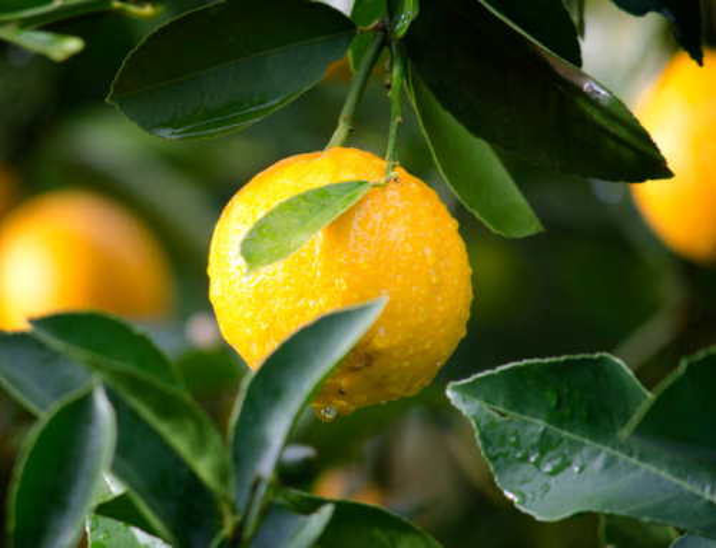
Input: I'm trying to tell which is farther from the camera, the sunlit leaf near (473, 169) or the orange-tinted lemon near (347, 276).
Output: sunlit leaf
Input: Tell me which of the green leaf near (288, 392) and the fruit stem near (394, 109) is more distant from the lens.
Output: fruit stem
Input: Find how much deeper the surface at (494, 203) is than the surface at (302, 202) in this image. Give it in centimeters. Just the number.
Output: 5
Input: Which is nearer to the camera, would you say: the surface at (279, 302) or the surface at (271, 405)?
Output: surface at (271, 405)
